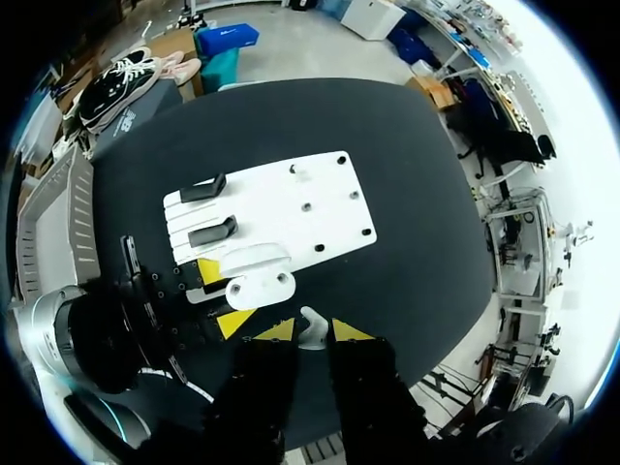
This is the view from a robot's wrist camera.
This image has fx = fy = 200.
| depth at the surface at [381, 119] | 356 mm |
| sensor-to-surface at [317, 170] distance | 298 mm |
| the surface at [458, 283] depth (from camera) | 392 mm |
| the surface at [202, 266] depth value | 130 mm |
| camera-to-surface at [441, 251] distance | 375 mm |
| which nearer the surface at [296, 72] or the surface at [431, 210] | The surface at [431, 210] |
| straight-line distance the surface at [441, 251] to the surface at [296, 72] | 1560 mm |
